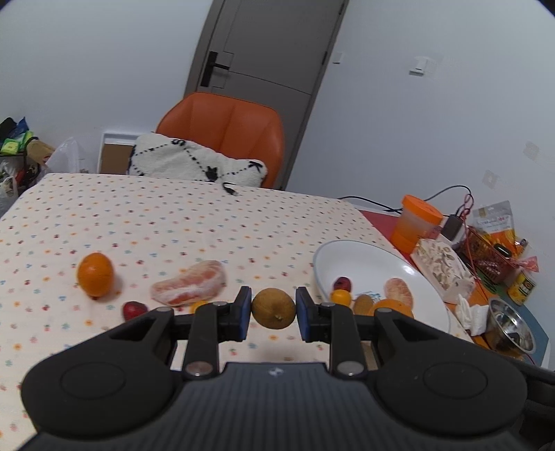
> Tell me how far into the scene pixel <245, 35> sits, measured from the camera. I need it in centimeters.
The depth is 124.9 cm.
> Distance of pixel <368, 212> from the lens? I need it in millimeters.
Its depth is about 644 mm.
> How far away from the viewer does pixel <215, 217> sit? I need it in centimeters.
The depth is 39.5 cm.
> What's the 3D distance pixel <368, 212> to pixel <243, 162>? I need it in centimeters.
~43.2 cm
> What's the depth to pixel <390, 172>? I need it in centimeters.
Roughly 108.6 cm.
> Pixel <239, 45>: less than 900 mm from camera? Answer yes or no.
no
